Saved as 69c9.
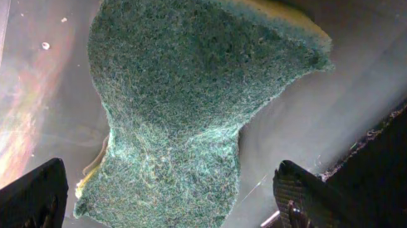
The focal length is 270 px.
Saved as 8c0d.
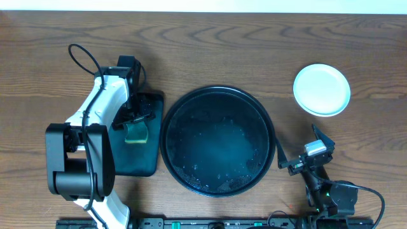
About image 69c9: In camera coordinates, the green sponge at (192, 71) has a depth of 3.2 inches.
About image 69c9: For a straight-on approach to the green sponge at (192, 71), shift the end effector 0.3 inches to the right and 1.5 inches up.
